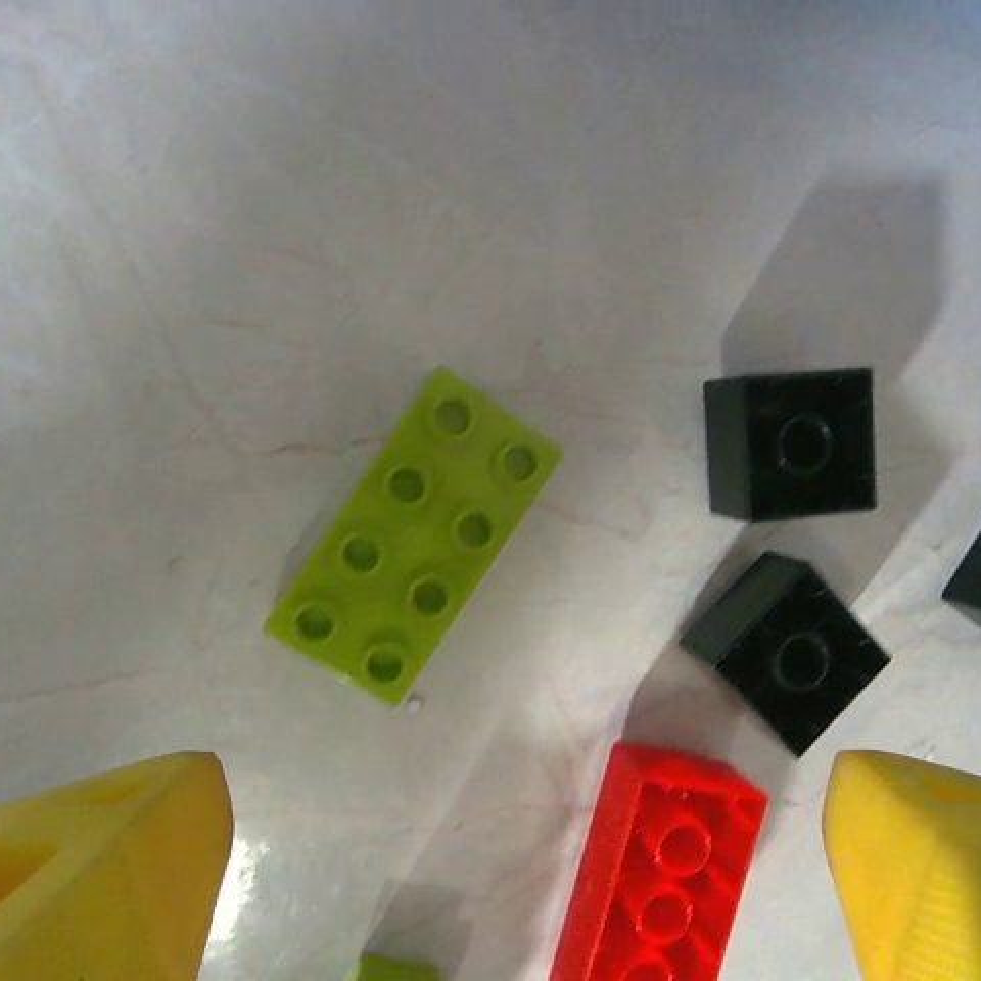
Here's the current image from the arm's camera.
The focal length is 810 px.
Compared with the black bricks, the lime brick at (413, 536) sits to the left in the photo.
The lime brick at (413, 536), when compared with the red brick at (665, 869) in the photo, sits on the left.
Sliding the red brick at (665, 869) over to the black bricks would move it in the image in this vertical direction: up.
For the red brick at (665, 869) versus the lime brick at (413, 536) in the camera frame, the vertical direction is down.
